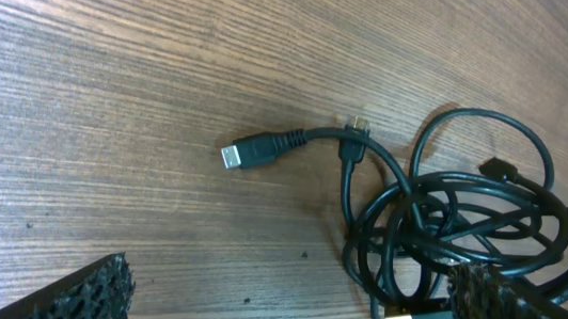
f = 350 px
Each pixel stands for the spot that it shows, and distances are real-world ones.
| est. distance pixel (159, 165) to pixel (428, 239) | 15.4cm |
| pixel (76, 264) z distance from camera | 15.6cm |
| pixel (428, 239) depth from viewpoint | 20.0cm |
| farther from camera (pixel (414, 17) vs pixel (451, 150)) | Pixel (451, 150) |
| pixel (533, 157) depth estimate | 33.6cm |
